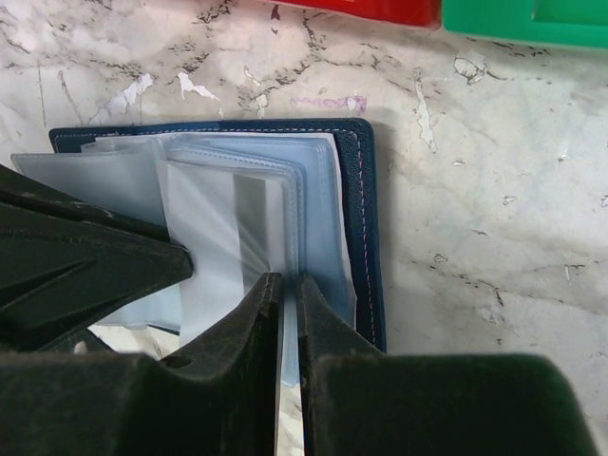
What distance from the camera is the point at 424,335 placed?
141 millimetres

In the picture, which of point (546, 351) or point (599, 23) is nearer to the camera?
point (599, 23)

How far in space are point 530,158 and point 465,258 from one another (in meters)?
0.04

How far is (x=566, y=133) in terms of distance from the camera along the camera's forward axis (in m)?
0.10

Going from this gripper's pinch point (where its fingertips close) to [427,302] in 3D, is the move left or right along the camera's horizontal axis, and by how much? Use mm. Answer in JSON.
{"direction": "right", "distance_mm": 46}

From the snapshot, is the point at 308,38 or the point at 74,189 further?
the point at 74,189

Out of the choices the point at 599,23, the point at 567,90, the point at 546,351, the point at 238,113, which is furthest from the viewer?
the point at 238,113

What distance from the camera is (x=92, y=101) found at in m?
0.18

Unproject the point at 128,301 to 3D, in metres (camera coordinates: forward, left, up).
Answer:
(0.164, 0.070, -0.029)

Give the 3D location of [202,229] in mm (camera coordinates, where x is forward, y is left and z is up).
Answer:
(163, 40, -1)

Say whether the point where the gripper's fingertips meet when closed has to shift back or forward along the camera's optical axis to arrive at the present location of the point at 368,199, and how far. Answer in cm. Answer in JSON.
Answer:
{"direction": "back", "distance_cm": 2.1}

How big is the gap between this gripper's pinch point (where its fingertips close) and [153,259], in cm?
5.5

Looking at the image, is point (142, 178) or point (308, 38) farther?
point (142, 178)

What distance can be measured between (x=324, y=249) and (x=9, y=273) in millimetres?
108

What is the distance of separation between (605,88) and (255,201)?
0.10m

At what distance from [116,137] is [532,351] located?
0.553 feet

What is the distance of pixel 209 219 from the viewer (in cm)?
15.9

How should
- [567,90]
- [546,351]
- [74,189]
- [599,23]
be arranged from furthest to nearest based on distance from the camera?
[74,189] → [546,351] → [567,90] → [599,23]

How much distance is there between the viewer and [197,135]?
5.99 inches

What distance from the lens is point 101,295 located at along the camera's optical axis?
0.16 m

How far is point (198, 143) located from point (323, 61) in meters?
0.06

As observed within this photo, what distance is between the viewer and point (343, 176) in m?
0.13

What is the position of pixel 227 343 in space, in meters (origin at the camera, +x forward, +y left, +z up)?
(0.083, 0.015, -0.023)

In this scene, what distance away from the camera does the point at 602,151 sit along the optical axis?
9.9 cm

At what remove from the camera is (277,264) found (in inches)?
5.94

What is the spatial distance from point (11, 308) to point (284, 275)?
98 millimetres

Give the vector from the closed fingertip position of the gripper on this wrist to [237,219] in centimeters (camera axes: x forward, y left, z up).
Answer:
(0.3, 1.9, 2.3)
